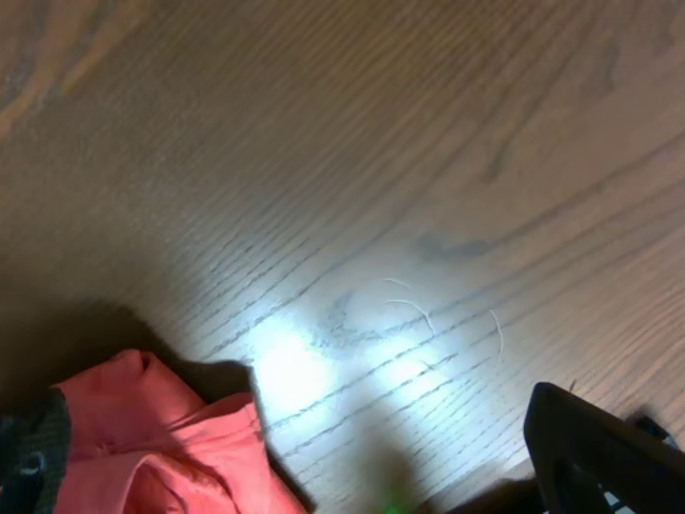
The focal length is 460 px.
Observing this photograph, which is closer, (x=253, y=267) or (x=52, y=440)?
(x=52, y=440)

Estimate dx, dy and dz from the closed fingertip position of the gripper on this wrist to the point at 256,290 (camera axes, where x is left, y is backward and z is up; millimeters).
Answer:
(41, -173, 15)

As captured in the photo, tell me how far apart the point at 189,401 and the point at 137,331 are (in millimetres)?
51

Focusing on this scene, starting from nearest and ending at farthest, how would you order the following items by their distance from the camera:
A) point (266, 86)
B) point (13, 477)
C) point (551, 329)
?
point (13, 477) → point (266, 86) → point (551, 329)

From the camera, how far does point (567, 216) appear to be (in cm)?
28.3

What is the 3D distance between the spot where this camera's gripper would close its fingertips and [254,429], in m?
0.194

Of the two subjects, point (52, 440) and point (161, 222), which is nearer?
point (52, 440)

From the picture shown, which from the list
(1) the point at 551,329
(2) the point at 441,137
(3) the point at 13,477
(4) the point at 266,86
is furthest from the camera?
(1) the point at 551,329

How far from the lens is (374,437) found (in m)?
0.311

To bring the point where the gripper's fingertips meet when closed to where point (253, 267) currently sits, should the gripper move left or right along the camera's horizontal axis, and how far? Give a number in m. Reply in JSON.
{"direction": "left", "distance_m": 0.041}

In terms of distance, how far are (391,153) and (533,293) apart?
4.93 inches

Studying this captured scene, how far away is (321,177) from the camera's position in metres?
0.253

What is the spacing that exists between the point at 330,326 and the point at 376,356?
3.6 cm

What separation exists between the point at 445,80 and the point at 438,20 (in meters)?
0.029

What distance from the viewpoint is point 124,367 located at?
0.253 metres

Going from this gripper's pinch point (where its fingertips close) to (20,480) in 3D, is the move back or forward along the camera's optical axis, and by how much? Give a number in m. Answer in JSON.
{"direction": "back", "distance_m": 0.018}

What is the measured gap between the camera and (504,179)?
27.0 cm

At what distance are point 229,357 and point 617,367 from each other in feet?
0.827

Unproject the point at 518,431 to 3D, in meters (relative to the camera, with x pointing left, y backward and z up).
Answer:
(-0.118, -0.326, -0.118)

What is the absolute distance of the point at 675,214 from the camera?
11.54 inches

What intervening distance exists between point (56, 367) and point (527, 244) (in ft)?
0.954

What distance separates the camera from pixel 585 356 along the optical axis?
1.034 feet

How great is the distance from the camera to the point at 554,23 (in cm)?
24.8

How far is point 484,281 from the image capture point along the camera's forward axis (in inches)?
11.33

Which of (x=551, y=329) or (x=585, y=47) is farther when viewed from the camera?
(x=551, y=329)

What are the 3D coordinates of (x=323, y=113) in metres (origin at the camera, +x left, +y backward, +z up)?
(0.011, -0.243, 0.075)

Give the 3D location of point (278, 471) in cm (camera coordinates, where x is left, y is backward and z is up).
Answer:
(4.3, -30.8, -14.4)
